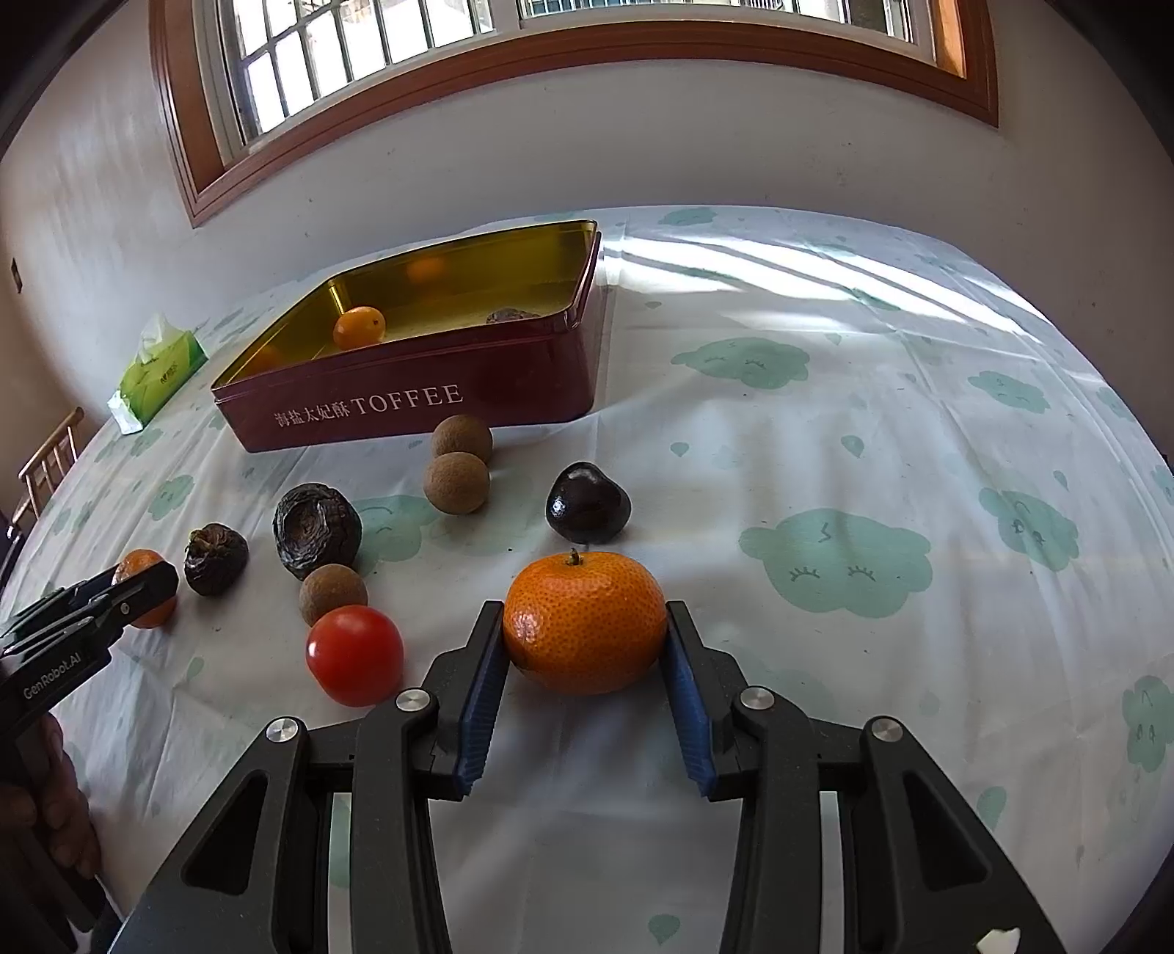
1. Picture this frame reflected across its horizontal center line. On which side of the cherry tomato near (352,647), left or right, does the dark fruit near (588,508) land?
right
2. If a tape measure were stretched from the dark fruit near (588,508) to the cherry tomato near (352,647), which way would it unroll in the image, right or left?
left
